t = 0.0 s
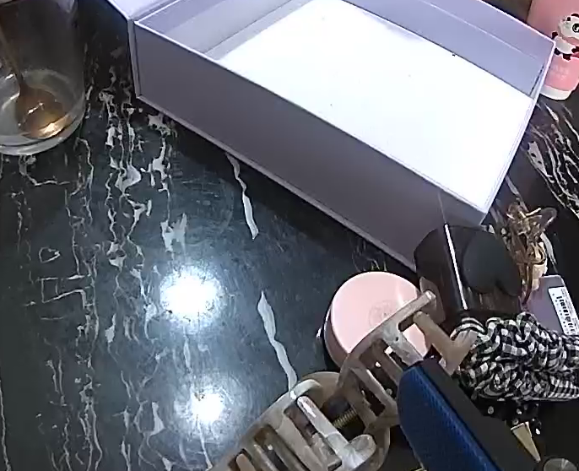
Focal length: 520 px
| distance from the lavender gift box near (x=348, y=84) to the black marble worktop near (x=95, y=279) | 21.8 centimeters |
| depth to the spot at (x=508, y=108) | 37.0 centimeters |
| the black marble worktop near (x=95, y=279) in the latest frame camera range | 24.0 centimeters |
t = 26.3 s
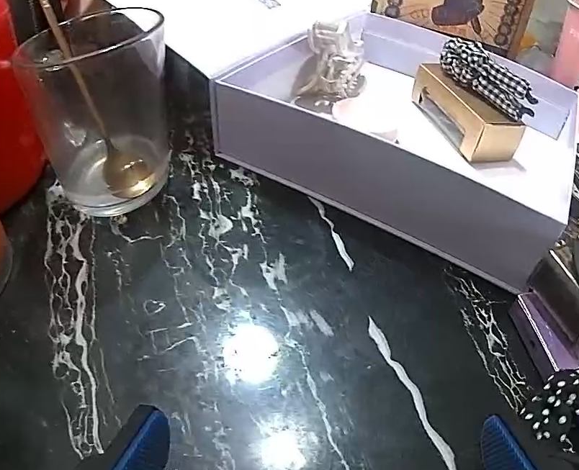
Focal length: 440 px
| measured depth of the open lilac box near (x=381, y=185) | 24.4 centimeters |
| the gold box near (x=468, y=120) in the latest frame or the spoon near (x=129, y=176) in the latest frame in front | The spoon |
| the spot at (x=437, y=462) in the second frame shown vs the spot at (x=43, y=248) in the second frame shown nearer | The spot at (x=437, y=462) in the second frame shown |
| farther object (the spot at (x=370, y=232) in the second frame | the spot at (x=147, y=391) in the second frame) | The spot at (x=370, y=232) in the second frame |
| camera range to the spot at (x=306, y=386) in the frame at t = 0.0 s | 16.7 centimeters |
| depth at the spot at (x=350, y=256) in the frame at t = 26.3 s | 24.5 centimeters |
